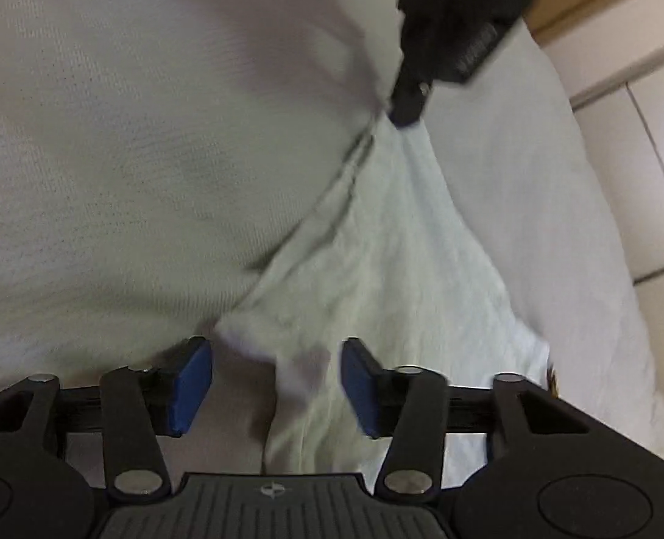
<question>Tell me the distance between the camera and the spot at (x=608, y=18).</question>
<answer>1.441 m</answer>
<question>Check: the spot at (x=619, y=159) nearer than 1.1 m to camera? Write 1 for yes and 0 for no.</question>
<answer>0</answer>
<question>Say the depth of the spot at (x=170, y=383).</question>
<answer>0.093 m</answer>
